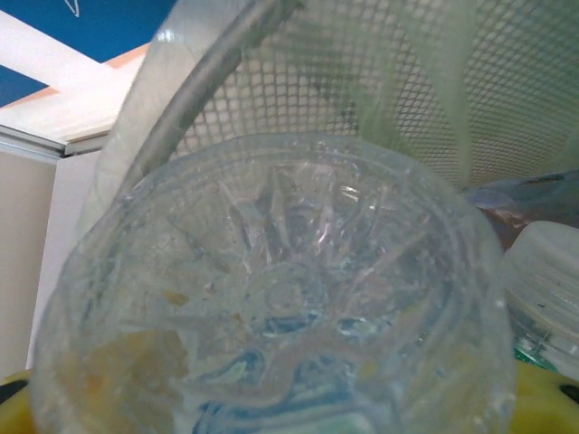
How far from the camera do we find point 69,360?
7.3 cm

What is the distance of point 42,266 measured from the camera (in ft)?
2.229

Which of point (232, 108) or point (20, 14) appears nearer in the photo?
point (232, 108)

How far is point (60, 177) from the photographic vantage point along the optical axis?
2.295 ft

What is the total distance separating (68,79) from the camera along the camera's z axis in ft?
1.527

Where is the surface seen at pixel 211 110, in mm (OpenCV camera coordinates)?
(-19, -26, 87)

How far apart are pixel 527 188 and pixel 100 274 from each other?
0.163 meters

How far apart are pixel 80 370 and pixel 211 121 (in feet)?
0.200

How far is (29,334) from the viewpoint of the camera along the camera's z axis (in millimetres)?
709

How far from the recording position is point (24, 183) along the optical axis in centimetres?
70.8

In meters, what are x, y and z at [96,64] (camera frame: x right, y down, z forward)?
(-0.231, -0.184, 0.425)

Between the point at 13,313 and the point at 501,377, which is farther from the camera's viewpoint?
the point at 13,313

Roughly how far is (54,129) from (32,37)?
0.323 metres

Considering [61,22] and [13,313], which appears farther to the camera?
[13,313]

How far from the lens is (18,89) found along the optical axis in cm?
50.6

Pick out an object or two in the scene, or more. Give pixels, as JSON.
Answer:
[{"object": "clear bottle", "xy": [271, 298]}, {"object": "mesh wall", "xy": [407, 81]}]

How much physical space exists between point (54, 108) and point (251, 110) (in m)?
0.614

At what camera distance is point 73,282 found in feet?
0.285
